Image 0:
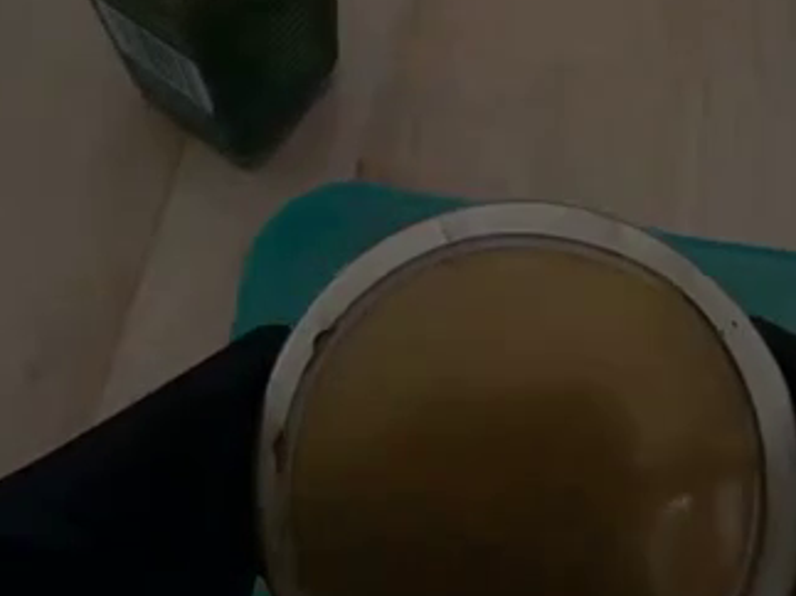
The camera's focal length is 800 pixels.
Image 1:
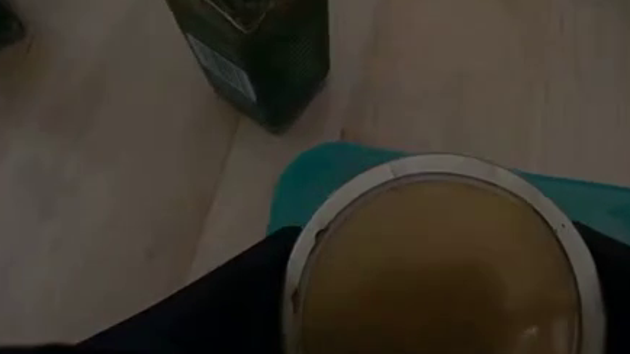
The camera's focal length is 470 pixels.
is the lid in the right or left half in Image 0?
Right

